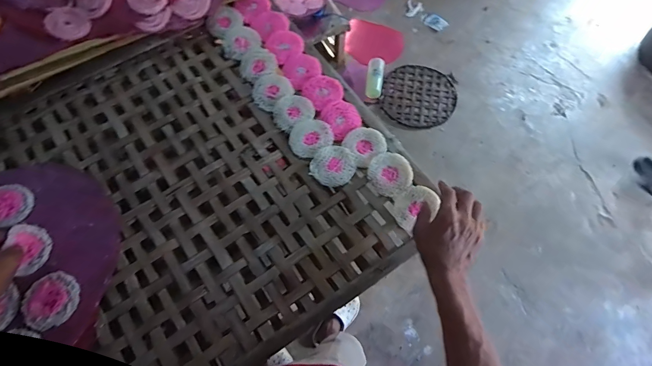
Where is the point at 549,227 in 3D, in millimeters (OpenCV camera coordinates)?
(979, 193, 1489)

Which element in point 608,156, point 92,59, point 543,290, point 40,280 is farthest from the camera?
point 608,156

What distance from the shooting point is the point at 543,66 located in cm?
181.8

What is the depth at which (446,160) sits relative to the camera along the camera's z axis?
1603 mm

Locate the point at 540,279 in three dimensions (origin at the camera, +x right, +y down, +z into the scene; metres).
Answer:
(0.897, 0.404, 1.425)

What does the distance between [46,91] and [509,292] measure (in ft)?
5.331

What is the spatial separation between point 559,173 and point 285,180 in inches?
59.52

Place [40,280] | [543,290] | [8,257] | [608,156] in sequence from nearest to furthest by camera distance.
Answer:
1. [8,257]
2. [40,280]
3. [543,290]
4. [608,156]

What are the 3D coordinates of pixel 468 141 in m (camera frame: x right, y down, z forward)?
(0.685, -0.197, 1.629)

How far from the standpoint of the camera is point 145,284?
1.771ft

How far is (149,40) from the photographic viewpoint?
2.302 ft

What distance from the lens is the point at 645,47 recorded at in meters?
1.835

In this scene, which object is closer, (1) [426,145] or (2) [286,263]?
(2) [286,263]

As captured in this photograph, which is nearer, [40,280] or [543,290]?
[40,280]

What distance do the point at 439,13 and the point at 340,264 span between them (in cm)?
196.7

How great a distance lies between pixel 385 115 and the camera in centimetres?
170.2

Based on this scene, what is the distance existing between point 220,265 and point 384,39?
1694 mm

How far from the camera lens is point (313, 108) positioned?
2.109ft

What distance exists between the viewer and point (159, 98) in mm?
664

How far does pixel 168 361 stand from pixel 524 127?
1776 mm

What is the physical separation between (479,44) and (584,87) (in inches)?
22.62

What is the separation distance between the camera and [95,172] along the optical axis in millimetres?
616

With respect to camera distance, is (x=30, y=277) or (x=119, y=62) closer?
(x=30, y=277)
